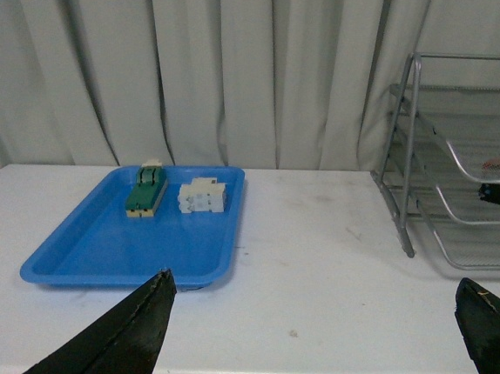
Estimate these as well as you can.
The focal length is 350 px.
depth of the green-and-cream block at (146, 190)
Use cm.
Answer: approximately 61.4 centimeters
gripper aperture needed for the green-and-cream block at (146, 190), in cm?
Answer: approximately 5.3 centimeters
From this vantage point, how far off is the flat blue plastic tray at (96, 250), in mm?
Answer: approximately 526 millimeters
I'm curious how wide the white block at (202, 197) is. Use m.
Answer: approximately 0.078 meters
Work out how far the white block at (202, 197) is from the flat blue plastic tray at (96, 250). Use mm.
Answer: approximately 182 millimeters
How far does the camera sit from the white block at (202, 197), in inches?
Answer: approximately 23.4 inches
